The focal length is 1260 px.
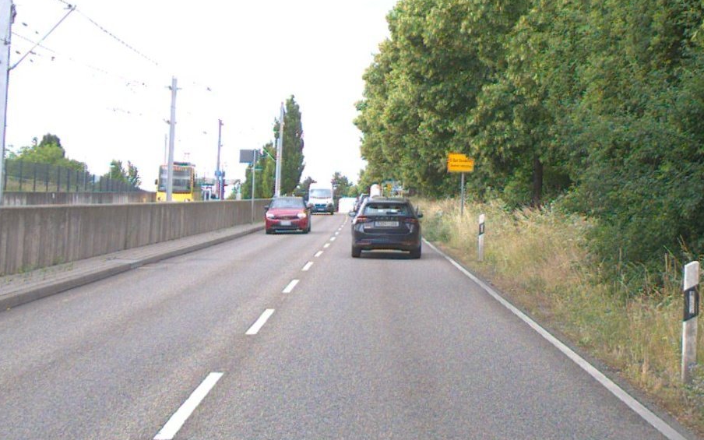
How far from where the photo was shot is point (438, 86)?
116 feet

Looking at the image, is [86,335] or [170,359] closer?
[170,359]

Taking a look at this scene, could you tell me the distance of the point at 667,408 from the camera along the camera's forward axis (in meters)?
9.42

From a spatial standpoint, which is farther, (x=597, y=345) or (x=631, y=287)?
(x=631, y=287)

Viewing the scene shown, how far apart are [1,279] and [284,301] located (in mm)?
4506

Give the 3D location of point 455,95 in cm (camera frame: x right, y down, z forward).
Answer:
(291, -334, 3529)

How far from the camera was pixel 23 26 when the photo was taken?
3770 centimetres

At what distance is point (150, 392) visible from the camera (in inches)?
391

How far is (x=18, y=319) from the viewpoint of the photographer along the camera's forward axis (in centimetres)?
1573

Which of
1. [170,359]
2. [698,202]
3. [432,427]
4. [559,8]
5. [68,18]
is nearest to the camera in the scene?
[432,427]

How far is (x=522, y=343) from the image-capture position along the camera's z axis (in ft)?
44.2

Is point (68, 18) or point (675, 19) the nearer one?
point (675, 19)

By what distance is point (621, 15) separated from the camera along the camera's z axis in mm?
17373

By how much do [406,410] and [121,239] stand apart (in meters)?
20.6

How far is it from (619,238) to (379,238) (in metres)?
13.9

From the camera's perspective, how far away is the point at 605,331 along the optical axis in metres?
14.2

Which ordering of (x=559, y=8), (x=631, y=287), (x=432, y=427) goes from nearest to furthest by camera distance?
1. (x=432, y=427)
2. (x=631, y=287)
3. (x=559, y=8)

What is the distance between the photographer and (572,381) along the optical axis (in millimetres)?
10788

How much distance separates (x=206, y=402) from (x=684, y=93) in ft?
29.0

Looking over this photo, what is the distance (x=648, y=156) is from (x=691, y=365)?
17.1 feet

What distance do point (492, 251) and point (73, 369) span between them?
2080 cm

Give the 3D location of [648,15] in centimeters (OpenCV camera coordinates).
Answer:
(406, -267, 1705)

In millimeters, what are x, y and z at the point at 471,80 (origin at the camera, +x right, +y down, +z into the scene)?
(3600, -4012, 37719)
